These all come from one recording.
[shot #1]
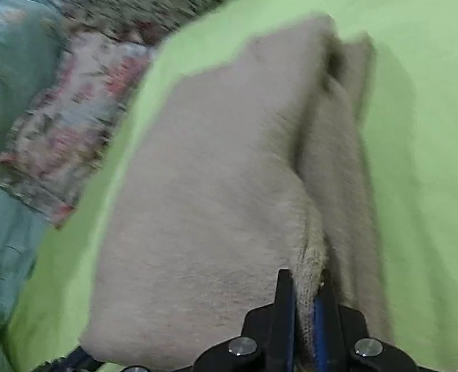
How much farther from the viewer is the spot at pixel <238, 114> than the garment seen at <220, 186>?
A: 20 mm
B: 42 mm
B
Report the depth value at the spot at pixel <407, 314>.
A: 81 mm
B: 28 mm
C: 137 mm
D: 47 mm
C
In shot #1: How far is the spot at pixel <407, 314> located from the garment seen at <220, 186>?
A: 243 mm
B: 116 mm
B
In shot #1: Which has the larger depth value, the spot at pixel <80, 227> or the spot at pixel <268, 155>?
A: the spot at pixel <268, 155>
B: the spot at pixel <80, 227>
B
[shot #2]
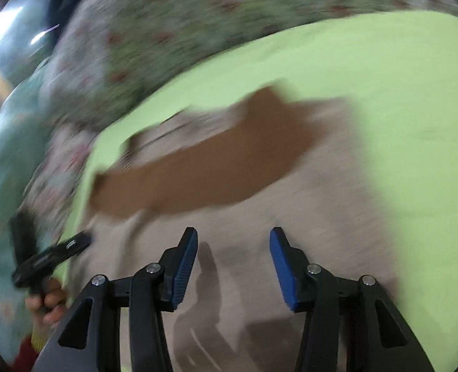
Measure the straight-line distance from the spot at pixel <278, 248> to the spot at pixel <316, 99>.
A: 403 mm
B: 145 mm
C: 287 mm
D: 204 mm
B
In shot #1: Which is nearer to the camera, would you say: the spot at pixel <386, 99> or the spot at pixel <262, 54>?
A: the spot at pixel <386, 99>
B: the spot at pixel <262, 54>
A
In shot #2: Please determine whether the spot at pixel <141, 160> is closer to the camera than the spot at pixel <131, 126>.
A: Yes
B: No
A
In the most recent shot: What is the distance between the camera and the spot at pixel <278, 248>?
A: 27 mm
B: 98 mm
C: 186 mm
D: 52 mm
B
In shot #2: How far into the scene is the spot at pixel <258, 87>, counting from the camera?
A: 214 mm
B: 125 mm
A
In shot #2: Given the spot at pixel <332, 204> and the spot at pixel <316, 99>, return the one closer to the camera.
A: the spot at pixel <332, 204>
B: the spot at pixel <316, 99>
A
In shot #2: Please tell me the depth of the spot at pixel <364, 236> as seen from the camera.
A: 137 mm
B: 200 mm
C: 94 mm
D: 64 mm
C
